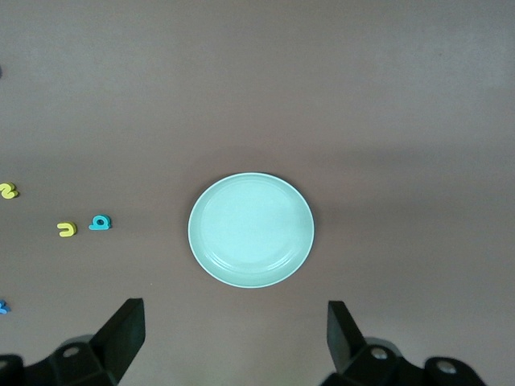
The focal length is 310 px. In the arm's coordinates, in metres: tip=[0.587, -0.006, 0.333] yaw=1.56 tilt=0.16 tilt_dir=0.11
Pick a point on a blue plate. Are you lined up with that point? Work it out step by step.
Blue plate: at (251, 227)
Where the gripper would land: (245, 176)
Error right in the image ≈ 0.007 m
Error up in the image ≈ -0.088 m
Image right, in the arm's axes = (cos(yaw), sin(yaw)) = (cos(1.56), sin(1.56)) = (0.011, 1.000)
Image up, in the arm's axes = (-sin(yaw), cos(yaw)) = (-1.000, 0.011)
Move = error right * image right + error up * image up = 0.007 * (0.011, 1.000) + (-0.088) * (-1.000, 0.011) = (0.088, 0.006) m
Goal = tip + move = (0.587, -0.006) + (0.088, 0.006) = (0.675, 0.000) m
Distance to move = sqrt(0.088^2 + 0.006^2) = 0.088 m
Lined up (within 0.02 m)? 0.088 >= 0.02, so no
